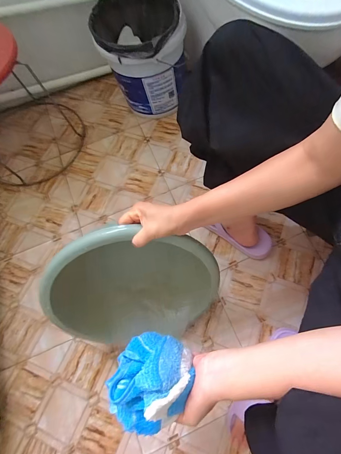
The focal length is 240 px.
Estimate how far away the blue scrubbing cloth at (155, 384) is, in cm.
31.9
